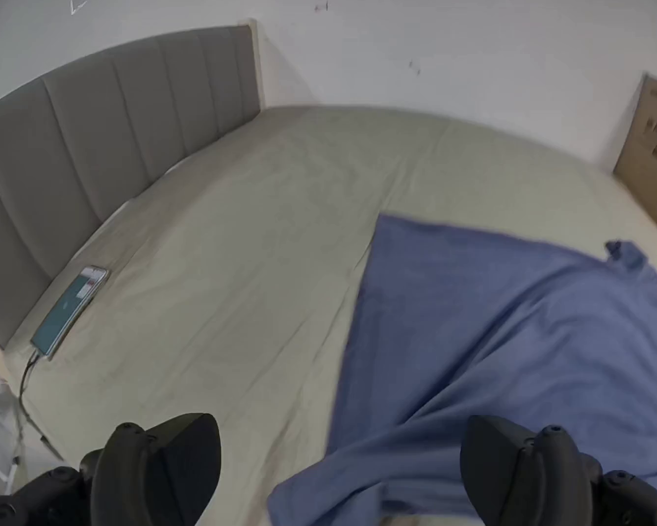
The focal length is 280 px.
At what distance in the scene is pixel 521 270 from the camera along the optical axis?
309mm

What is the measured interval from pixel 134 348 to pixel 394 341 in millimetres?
283

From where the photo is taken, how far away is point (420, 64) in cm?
79.3

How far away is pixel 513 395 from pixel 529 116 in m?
1.05

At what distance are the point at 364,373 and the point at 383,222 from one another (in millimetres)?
227

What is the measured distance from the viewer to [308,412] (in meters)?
0.21

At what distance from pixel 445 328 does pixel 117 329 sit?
14.87 inches

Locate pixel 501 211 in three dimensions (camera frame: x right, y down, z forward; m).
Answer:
(0.297, -0.096, 0.419)

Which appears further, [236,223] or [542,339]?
[236,223]

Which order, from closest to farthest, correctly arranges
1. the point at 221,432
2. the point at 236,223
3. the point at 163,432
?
the point at 163,432 < the point at 221,432 < the point at 236,223

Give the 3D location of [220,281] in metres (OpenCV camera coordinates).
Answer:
(-0.130, 0.021, 0.321)

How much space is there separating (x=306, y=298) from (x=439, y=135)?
0.65 meters

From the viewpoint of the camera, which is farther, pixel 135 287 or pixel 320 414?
pixel 135 287

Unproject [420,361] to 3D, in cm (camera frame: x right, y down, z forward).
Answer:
(8.5, 9.0, 23.6)

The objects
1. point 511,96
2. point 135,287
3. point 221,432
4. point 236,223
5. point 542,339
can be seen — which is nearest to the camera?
point 221,432

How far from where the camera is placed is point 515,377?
0.21 meters

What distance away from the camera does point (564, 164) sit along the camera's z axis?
0.66 metres

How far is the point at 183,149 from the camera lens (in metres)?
0.66

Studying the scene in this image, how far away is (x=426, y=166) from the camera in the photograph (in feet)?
1.75

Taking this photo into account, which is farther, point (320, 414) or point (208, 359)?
point (208, 359)

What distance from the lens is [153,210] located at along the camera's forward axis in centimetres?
46.9

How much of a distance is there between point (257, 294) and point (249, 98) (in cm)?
89.2

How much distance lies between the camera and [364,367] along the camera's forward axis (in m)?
0.24
